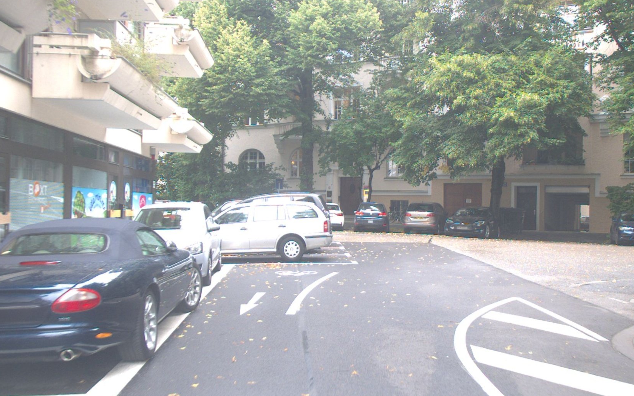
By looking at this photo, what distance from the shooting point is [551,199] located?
3958cm

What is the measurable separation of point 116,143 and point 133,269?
1249 cm

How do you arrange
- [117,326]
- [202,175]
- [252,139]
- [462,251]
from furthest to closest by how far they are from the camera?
[252,139] → [202,175] → [462,251] → [117,326]

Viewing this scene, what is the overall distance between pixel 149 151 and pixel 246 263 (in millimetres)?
8069

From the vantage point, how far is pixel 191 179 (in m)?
41.0

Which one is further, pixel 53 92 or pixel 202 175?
pixel 202 175

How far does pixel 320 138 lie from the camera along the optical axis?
3560cm

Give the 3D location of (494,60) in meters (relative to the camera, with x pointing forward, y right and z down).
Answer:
(27.28, 7.82, -5.76)

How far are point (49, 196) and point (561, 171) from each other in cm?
3086

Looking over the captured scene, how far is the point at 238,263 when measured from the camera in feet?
50.6

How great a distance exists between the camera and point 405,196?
134ft

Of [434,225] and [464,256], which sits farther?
[434,225]

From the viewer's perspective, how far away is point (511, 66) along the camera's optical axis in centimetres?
2726

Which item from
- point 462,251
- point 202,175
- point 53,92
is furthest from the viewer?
point 202,175

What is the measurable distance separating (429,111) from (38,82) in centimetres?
2402

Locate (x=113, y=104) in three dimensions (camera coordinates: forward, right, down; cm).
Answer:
(1244, -406, -178)

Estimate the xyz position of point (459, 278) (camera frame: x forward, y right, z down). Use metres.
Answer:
(12.29, 2.82, 1.53)

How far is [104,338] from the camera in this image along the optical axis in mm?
4934

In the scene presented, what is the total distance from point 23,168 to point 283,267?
224 inches

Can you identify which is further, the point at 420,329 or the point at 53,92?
the point at 53,92

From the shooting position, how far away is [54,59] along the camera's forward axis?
11808 mm

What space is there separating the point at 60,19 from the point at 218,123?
2787cm

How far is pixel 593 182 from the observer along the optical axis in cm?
3564
